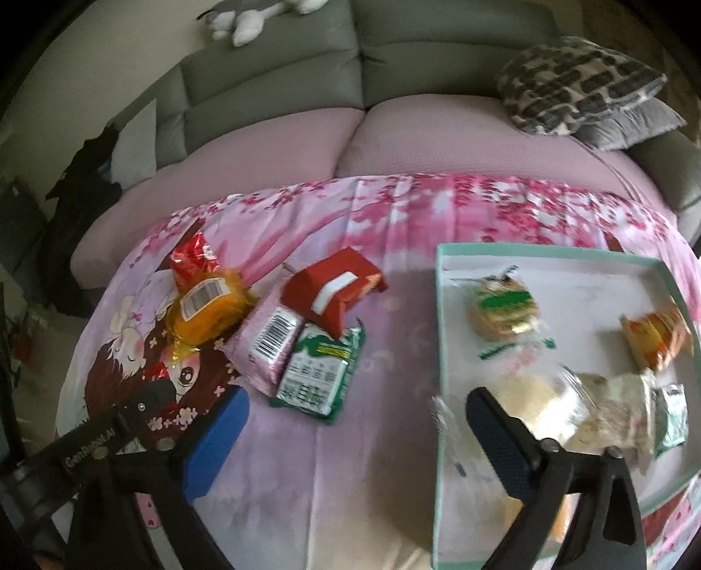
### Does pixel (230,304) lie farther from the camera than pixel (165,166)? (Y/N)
N

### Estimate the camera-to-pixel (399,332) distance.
approximately 20.1 centimetres

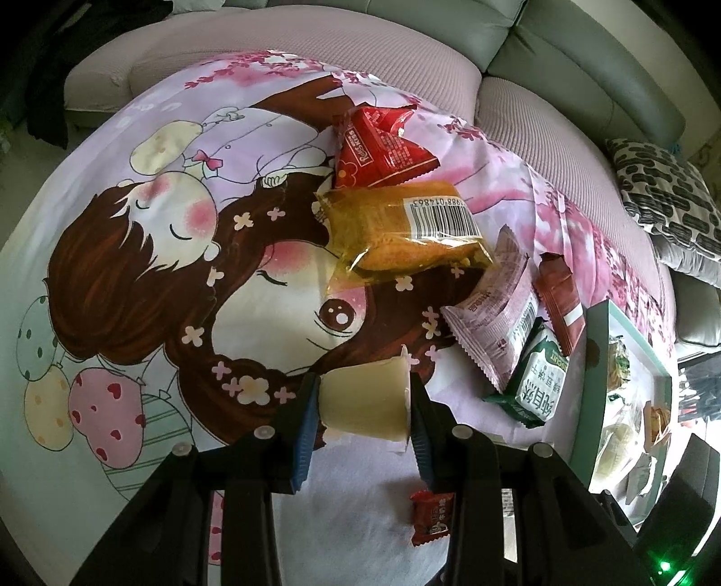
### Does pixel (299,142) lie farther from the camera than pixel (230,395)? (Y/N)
Y

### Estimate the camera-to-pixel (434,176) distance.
approximately 20.6 centimetres

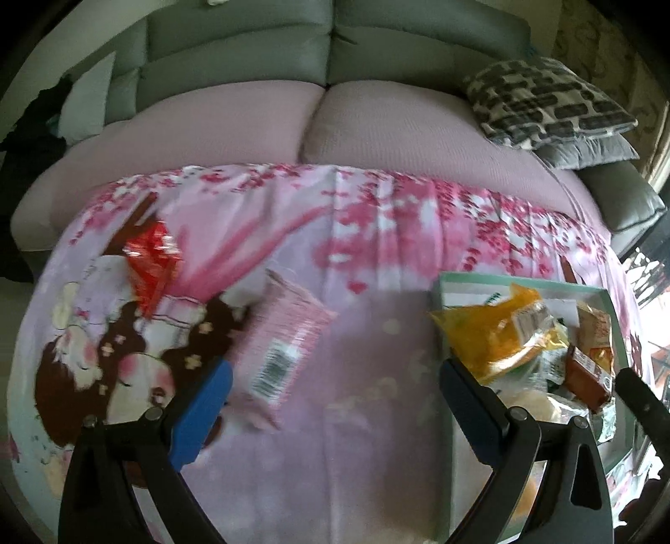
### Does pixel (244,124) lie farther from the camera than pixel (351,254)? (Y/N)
Y

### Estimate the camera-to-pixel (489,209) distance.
approximately 28.4 centimetres

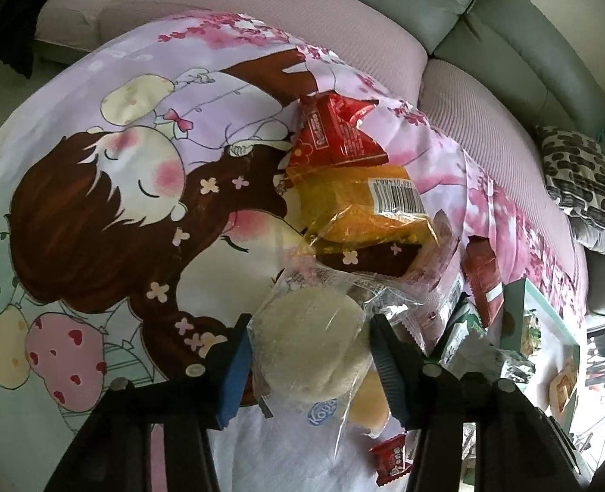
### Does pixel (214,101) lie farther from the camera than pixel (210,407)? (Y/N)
Y

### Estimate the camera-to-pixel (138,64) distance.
approximately 17.4 centimetres

